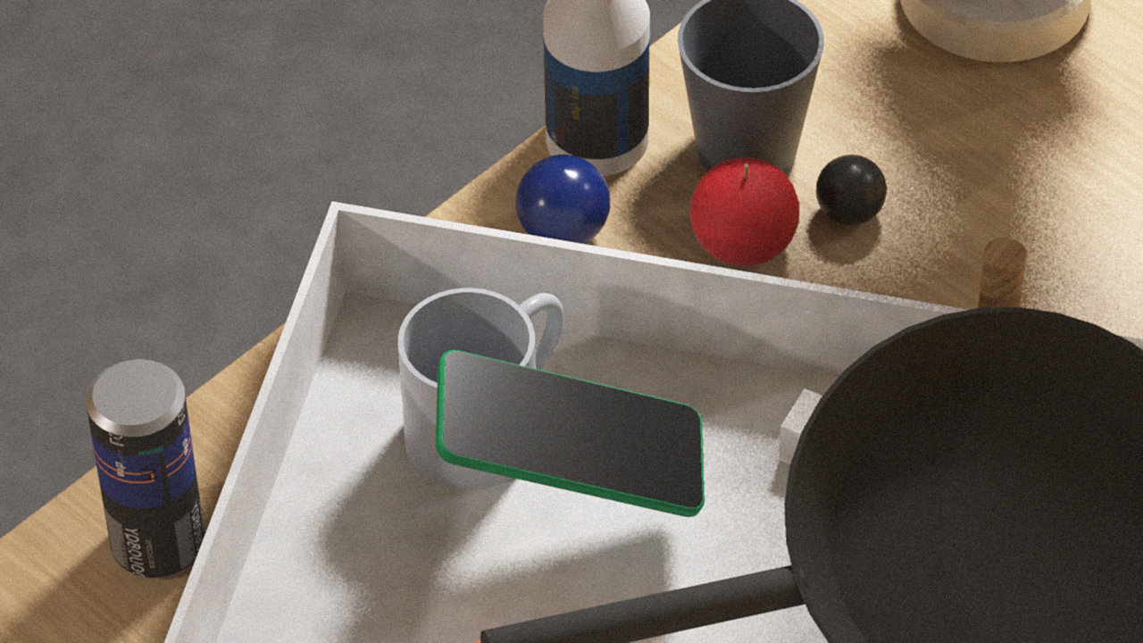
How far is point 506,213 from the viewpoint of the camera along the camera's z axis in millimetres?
2235

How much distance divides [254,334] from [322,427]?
4.038ft

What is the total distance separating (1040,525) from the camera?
6.460 ft

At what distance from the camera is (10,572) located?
6.763ft

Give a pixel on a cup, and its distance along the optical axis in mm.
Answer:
(749, 77), 2263 mm

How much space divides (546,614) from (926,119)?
1.461ft

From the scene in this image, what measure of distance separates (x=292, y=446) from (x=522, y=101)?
1451 millimetres

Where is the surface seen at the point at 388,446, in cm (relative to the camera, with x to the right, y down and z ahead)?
(-10.5, 7.2, 211.3)

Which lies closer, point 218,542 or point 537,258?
point 218,542

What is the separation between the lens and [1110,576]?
6.423 feet

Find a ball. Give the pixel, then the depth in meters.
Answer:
(851, 189), 2.194 meters

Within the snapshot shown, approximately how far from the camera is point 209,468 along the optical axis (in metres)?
2.108

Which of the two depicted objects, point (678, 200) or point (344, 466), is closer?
point (344, 466)

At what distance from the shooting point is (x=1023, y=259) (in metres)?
2.102

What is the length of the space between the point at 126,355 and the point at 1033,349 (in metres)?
1.493

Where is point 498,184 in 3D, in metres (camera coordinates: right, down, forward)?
(-0.044, -0.084, 2.251)

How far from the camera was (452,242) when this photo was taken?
2.135m

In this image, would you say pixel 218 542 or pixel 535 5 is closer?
pixel 218 542

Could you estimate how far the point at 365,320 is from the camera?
2176mm
